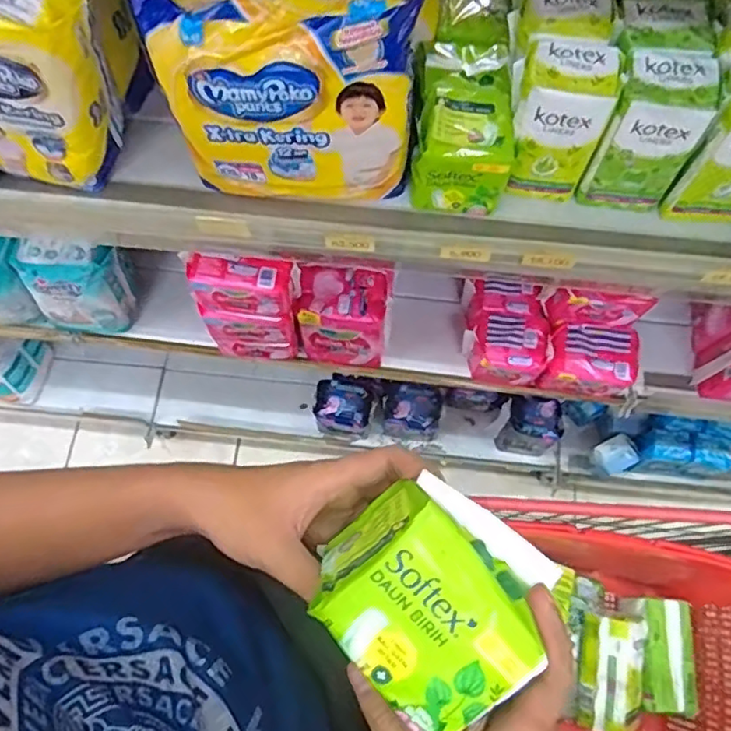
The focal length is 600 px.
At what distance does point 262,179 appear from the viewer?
61.6 cm

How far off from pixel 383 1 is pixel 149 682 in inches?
19.32

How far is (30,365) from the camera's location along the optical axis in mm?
1366

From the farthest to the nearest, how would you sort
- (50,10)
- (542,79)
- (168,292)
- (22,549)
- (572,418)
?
(572,418) → (168,292) → (542,79) → (50,10) → (22,549)

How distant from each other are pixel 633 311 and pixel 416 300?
349 millimetres

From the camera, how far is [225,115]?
0.535m

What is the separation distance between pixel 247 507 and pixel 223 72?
358 millimetres

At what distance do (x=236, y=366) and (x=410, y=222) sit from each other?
2.812ft

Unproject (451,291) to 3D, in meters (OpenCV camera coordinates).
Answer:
(0.148, -0.128, 1.048)

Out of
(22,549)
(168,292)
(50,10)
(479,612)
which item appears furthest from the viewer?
(168,292)

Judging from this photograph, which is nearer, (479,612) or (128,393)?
(479,612)

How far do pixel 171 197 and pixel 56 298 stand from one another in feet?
1.160

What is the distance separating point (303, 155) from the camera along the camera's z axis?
0.578 metres

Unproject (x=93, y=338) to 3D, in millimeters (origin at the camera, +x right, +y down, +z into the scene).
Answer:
(-458, -46, 1009)

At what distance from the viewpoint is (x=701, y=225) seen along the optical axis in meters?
0.645

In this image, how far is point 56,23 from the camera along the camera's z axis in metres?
0.478

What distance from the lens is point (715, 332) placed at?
0.925 metres

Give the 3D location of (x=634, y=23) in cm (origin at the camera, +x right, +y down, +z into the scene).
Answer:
(24.9, -31.7, 56.3)

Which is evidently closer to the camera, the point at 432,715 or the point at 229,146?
the point at 432,715

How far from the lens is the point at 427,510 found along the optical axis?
0.269m

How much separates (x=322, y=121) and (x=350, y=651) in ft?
1.434

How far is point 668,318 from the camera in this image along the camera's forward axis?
1046mm

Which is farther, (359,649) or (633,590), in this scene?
(633,590)
